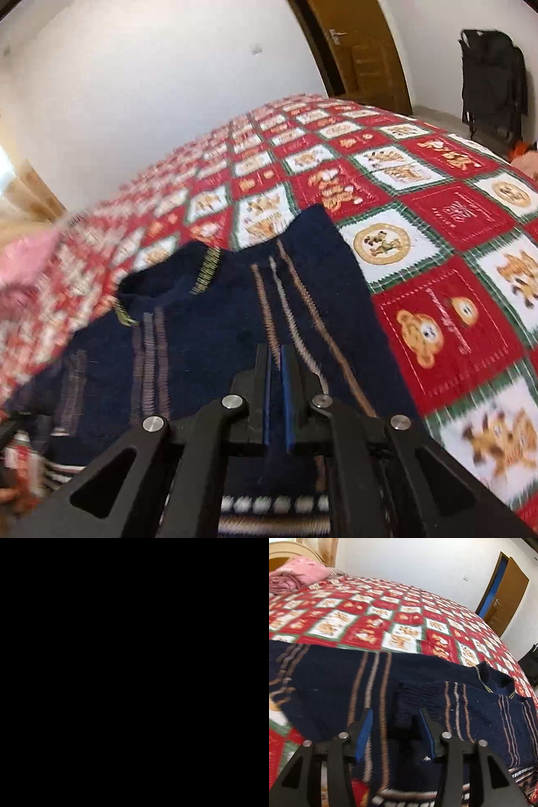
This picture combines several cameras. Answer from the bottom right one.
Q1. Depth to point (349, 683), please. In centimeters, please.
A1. Roughly 15 centimeters from the viewpoint.

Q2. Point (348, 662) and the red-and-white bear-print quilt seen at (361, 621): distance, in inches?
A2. Close to 7 inches.

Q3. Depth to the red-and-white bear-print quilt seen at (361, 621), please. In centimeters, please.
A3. The camera is 29 centimeters from the red-and-white bear-print quilt seen at (361, 621).

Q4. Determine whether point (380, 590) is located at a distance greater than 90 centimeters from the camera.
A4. no

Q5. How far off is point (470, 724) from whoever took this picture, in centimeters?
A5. Maybe 15 centimeters.

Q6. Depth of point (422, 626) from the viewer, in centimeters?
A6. It's about 34 centimeters away.

